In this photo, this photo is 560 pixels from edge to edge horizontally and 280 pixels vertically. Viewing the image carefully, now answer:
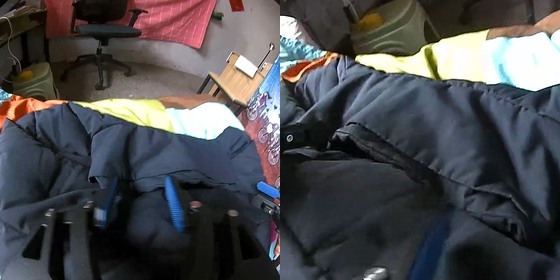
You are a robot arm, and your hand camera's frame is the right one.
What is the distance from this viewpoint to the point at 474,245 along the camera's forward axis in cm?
11.9

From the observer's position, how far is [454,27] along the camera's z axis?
134.9cm

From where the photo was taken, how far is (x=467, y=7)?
1.31 m

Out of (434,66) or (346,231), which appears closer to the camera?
(346,231)

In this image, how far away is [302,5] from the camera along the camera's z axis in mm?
1102

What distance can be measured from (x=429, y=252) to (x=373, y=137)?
0.10 metres

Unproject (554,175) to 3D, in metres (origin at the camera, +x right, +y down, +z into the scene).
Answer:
(0.072, 0.020, 0.142)

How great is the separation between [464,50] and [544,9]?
1079 millimetres

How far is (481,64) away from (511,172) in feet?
0.55

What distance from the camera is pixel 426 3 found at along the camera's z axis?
5.555 ft

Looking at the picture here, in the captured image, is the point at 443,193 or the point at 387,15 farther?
the point at 387,15

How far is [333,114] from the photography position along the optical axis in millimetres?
273

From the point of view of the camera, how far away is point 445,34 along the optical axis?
1.34 m

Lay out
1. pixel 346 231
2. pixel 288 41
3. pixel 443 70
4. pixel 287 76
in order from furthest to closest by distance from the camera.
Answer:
pixel 288 41, pixel 287 76, pixel 443 70, pixel 346 231

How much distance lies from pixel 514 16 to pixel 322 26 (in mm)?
911

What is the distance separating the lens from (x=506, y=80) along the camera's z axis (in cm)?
26.3

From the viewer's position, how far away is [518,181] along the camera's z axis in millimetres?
147

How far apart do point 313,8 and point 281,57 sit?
85.1 centimetres

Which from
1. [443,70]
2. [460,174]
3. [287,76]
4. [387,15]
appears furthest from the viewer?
[387,15]

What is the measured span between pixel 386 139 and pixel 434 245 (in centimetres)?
8.9

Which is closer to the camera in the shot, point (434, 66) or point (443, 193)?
point (443, 193)

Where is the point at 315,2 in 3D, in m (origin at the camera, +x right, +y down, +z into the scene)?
(-0.534, -0.620, 1.167)

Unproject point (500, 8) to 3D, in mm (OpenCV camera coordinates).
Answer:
(364, -658, 1274)
